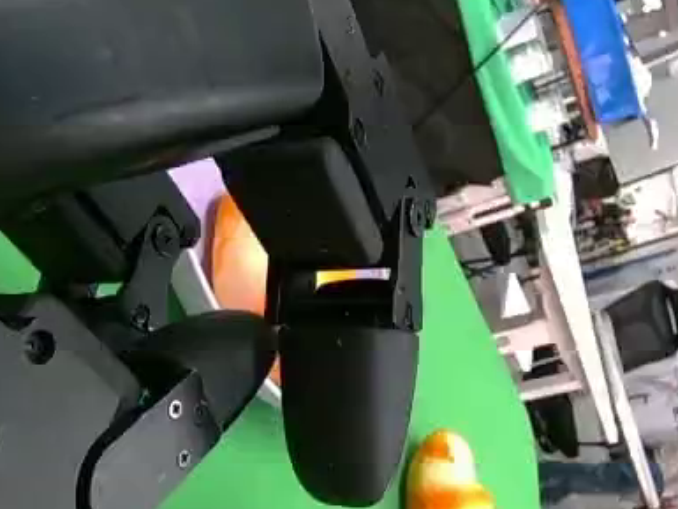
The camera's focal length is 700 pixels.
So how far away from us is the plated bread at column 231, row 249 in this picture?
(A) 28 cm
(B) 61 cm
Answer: (A) 28 cm
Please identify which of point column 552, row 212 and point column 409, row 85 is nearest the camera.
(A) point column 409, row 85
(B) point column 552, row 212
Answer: (A) point column 409, row 85
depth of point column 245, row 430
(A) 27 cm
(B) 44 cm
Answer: (A) 27 cm
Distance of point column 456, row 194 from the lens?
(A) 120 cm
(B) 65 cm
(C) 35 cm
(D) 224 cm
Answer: (A) 120 cm
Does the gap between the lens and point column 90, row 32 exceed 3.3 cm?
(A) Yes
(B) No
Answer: (A) Yes
